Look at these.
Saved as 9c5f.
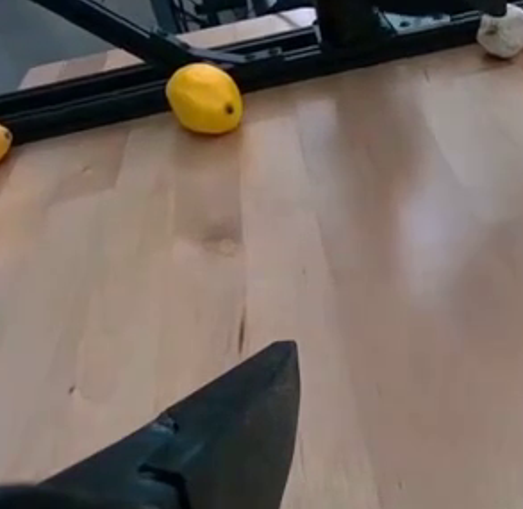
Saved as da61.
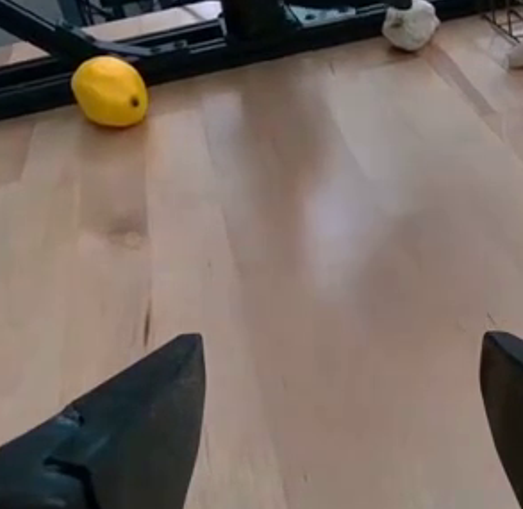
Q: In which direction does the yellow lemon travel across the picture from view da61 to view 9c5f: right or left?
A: Right
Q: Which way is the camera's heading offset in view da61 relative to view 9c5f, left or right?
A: Right
